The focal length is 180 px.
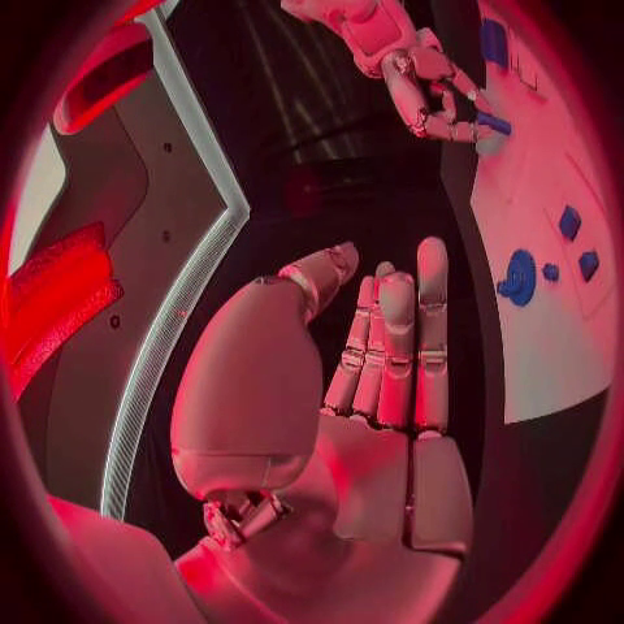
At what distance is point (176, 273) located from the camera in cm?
107.1

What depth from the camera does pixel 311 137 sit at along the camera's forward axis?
1.109m

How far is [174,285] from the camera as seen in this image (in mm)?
1076

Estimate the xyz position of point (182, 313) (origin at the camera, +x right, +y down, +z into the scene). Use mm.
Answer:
(-971, 14, 1085)

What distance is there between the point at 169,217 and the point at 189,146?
0.441m

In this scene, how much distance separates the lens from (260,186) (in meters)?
1.445

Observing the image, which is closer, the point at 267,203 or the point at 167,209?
the point at 167,209

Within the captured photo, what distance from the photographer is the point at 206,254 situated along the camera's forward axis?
1.213 metres

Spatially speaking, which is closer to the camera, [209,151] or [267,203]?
[209,151]

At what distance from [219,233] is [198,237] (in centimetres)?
17.6

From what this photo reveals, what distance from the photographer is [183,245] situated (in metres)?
1.075

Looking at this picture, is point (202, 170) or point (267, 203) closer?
point (202, 170)

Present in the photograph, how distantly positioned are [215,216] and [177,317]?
2.336ft

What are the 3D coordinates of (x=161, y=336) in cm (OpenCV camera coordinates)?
(-107.6, 13.7, 96.4)

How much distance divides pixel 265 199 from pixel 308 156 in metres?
0.497

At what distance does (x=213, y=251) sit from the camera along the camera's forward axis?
1.259 m

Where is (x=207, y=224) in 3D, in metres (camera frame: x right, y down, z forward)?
(-0.866, -0.561, 1.203)

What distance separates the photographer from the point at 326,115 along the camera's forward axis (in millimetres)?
965

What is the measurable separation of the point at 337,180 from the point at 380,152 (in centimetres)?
35.7

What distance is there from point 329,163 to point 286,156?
1.239 feet

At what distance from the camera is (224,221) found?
4.305 feet
